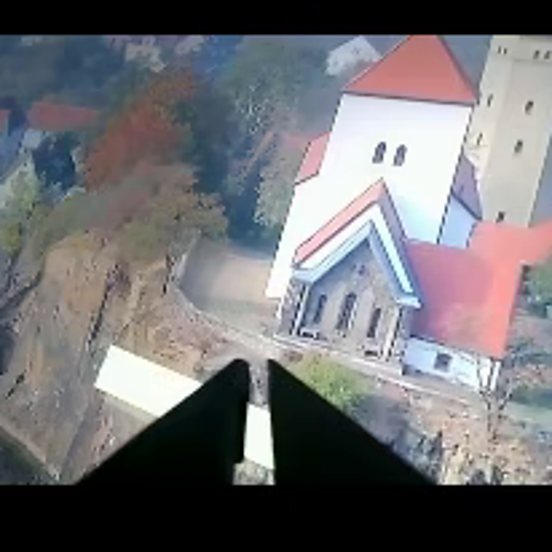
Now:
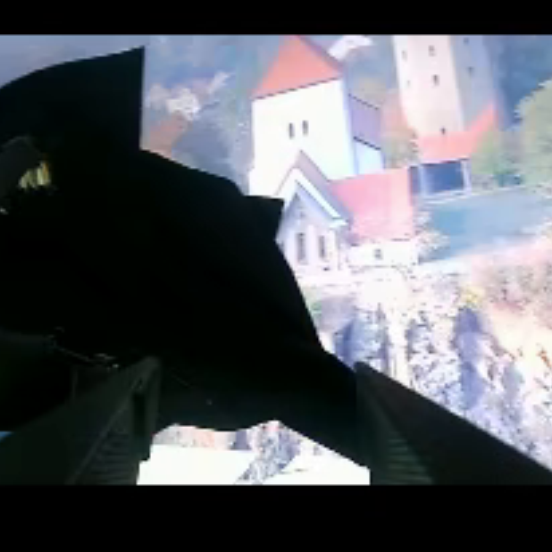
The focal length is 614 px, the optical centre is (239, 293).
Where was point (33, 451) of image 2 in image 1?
on the gripper
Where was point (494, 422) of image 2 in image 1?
out of view
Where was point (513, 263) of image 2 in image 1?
out of view
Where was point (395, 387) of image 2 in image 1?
on the gripper
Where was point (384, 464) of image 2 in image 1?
on the gripper
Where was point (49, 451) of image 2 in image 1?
on the gripper
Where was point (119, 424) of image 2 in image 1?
on the gripper
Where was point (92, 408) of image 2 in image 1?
on the gripper
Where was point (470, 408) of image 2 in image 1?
out of view
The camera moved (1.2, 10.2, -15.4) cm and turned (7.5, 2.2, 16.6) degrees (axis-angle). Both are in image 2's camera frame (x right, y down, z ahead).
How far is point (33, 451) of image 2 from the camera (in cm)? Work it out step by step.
Match in image 1: it moves with the camera, so can't triangulate
Estimated depth: about 10.7 cm
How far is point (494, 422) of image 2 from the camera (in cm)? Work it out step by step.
Match in image 1: out of view, so can't triangulate
Estimated depth: about 52.0 cm
